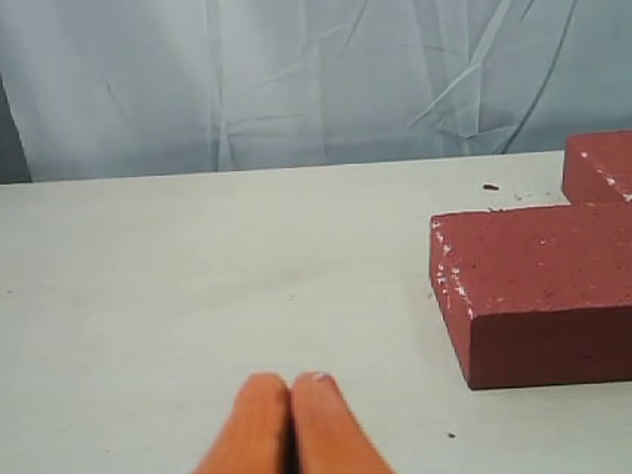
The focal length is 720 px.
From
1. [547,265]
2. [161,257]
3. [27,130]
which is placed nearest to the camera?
[547,265]

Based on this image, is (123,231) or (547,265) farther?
(123,231)

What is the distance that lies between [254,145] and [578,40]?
1.052ft

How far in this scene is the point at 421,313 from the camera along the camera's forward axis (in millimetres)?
469

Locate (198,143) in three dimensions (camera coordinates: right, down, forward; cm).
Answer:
(-11.8, -9.4, 72.7)

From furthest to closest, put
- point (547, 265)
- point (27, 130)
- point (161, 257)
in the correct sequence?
1. point (27, 130)
2. point (161, 257)
3. point (547, 265)

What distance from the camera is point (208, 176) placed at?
2.269ft

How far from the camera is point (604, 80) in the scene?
0.715m

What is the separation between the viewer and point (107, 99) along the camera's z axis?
0.703 meters

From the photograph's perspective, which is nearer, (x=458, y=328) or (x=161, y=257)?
(x=458, y=328)

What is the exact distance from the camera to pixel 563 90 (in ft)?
2.356

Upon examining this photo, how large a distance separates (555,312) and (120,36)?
0.481m

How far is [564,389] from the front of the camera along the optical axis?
39.9 centimetres

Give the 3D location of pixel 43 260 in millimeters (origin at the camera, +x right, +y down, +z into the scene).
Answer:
(-213, 18, 560)

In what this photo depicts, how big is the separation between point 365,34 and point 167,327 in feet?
1.168

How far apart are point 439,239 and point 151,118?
37.4 cm

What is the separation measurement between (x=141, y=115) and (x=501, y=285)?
1.443ft

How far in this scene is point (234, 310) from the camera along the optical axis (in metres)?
0.485

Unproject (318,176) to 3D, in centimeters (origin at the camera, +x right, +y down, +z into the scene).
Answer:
(0.2, -5.6, 67.6)

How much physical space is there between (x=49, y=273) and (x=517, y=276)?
0.340 meters

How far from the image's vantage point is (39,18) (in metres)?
0.665

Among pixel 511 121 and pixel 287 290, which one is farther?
pixel 511 121

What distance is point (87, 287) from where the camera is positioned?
0.521 metres
